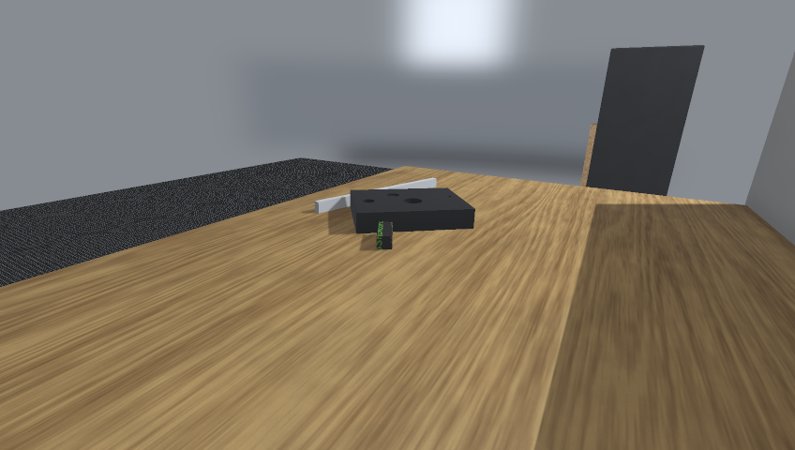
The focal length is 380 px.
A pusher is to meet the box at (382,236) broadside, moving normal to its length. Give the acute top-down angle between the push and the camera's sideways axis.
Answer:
0 deg
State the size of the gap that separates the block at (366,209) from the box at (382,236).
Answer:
0.5 centimetres
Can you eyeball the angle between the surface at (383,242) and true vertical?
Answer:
0 deg
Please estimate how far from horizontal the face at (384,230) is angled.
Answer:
0 deg
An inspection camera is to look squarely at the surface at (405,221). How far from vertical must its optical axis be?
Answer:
90 deg
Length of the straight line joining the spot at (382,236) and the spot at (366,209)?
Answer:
7.8 centimetres
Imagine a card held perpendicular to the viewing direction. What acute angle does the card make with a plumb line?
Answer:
19 deg
